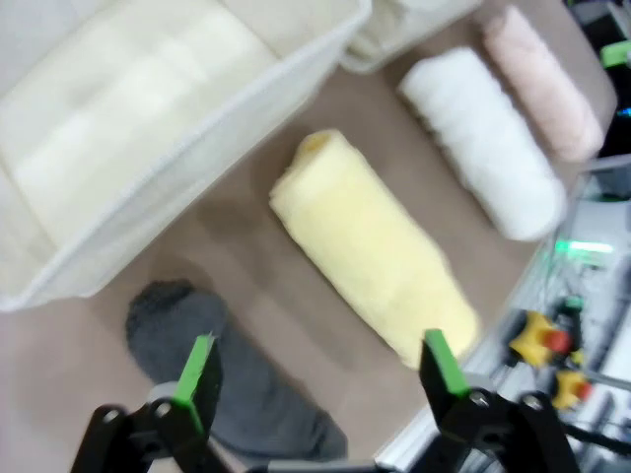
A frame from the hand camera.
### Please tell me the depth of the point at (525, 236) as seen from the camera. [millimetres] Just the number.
333

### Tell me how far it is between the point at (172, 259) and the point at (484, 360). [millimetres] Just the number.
541

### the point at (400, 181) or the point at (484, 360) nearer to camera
point at (400, 181)

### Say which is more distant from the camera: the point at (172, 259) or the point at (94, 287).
point at (172, 259)

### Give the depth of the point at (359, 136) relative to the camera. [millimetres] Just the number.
332

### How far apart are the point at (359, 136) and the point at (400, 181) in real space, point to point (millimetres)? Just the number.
61

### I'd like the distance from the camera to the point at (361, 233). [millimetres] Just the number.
257

